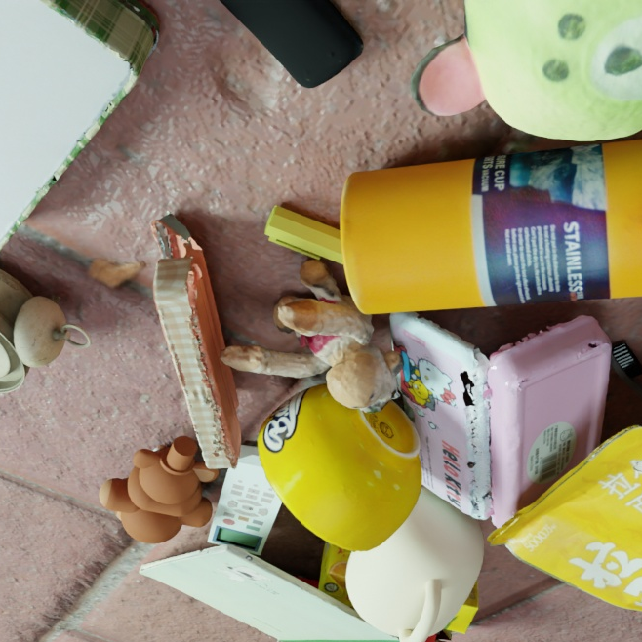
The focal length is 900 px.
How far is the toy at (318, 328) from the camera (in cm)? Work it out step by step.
Edge pixels: (274, 305), (385, 405)
True span parallel to the image plane ≈ 9.1 cm
Span in the image = √((385 − 274)² + (405 − 305)²) = 149 px
Distance = focal length × true span ÷ span in the image = 900 × 9.1 ÷ 149 = 55.0 cm
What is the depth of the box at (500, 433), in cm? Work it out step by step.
Edge pixels: (402, 405), (604, 405)
True span parallel to the image plane ≈ 13.4 cm
Span in the image = 604 − 402 = 202 px
Distance = focal length × true span ÷ span in the image = 900 × 13.4 ÷ 202 = 59.7 cm
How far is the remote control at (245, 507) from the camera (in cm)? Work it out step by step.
Edge pixels: (255, 446), (225, 543)
True span parallel to the image plane ≈ 8.6 cm
Span in the image = √((255 − 225)² + (543 − 446)²) = 102 px
Distance = focal length × true span ÷ span in the image = 900 × 8.6 ÷ 102 = 75.9 cm
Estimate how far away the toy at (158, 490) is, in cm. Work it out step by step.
Edge pixels: (129, 535), (217, 470)
True span parallel to the image plane ≈ 9.0 cm
Span in the image = √((217 − 129)² + (535 − 470)²) = 109 px
Distance = focal length × true span ÷ span in the image = 900 × 9.0 ÷ 109 = 74.3 cm
